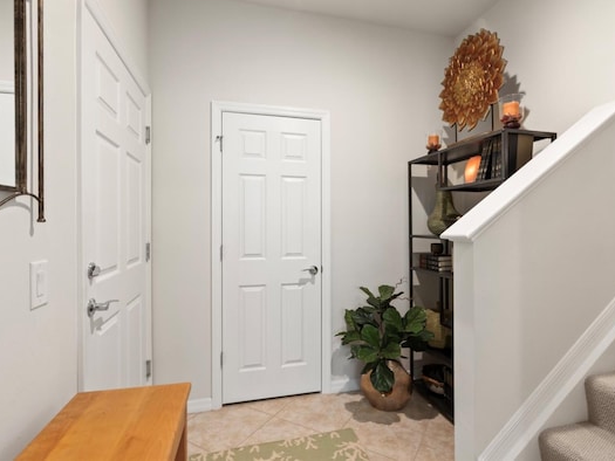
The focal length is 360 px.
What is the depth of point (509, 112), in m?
2.01
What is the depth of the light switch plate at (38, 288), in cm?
99.4
